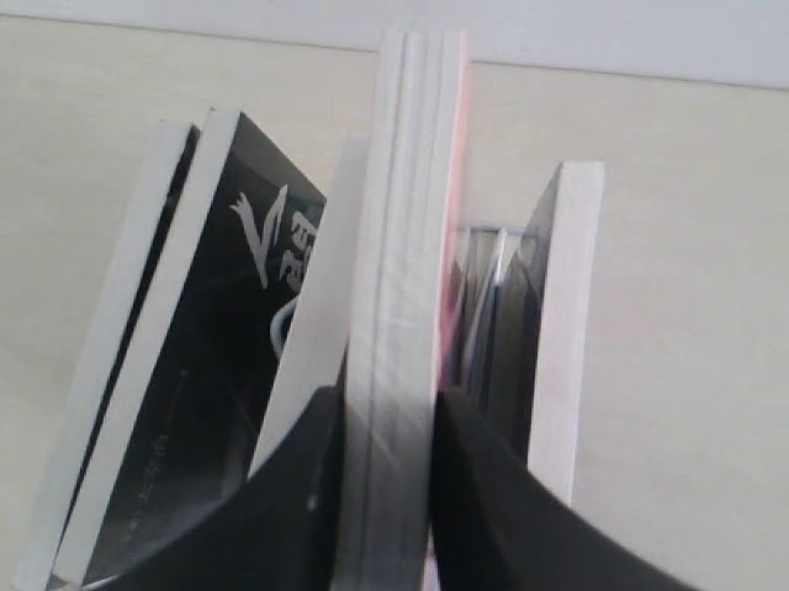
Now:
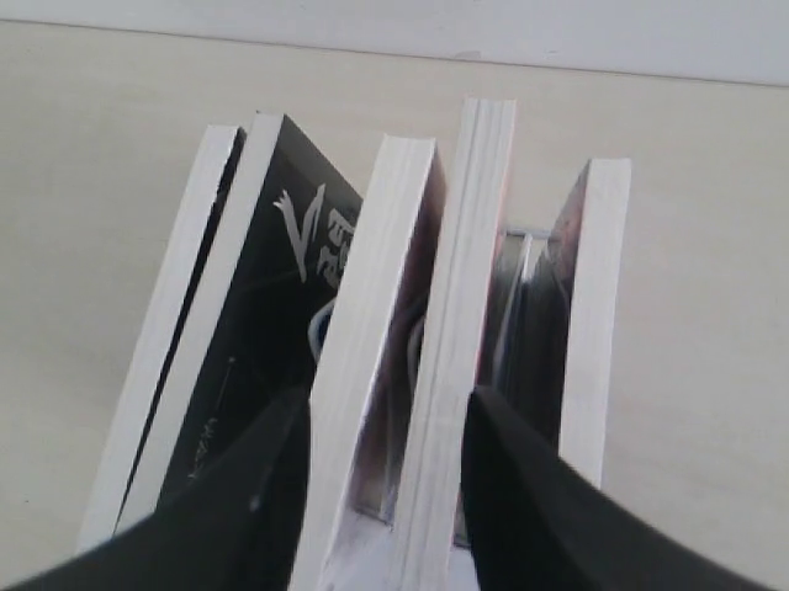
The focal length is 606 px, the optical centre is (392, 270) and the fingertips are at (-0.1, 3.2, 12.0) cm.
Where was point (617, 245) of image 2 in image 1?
[589, 252]
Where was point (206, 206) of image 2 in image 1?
[155, 209]
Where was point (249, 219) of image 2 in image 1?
[202, 223]
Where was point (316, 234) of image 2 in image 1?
[278, 238]
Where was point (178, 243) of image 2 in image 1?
[124, 249]
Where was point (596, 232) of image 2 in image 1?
[566, 238]
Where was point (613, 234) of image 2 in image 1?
[585, 240]
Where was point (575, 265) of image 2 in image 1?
[545, 271]
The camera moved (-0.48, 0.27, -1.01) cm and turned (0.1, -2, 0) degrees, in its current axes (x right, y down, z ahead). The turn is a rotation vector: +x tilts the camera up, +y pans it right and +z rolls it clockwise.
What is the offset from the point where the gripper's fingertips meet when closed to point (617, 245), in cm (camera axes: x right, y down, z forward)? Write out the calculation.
Match in image 1: (589, 252)
Lens distortion: small
Corrected for the turn = (589, 252) rotated by (-0.1, 2, 0) degrees = (613, 253)
Shift in y = 253 - 245 = 8 px, too small to triangulate
Depth by eye ≈ 17.3 cm
Right of the camera = (x - centre x) · depth / focal length = (617 - 392) · 17.3 / 606 = 6.4 cm
Down from the camera = (y - centre y) · depth / focal length = (245 - 270) · 17.3 / 606 = -0.7 cm
Offset = (right, down, depth) - fingertips = (6.4, -0.7, 17.3) - (-0.1, 3.2, 12.0) = (6.5, -3.9, 5.3) cm
Would closing now pinch that exact spot? no
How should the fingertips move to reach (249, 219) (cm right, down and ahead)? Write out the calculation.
Match in image 1: (202, 223)
Lens distortion: small
Corrected for the turn = (202, 223) rotated by (-0.1, 2, 0) degrees = (225, 225)
Shift in x = 225 - 249 = -24 px
Pixels from centre = 225 - 392 = -167 px
Depth = (focal length · move right - pixels from centre · move ahead) / shift = (606 · (-0.48) - (-167) · (-1.01)) / (-24) = (-290.88 - 168.67) / (-24) = -459.55 / (-24) = 19.1 cm
Right of the camera = (x - centre x) · depth / focal length = (249 - 392) · 19.1 / 606 = -4.5 cm
Down from the camera = (y - centre y) · depth / focal length = (219 - 270) · 19.1 / 606 = -1.6 cm
Offset = (right, down, depth) - fingertips = (-4.5, -1.6, 19.1) - (-0.1, 3.2, 12.0) = (-4.4, -4.8, 7.1) cm
Would closing now pinch that exact spot? no
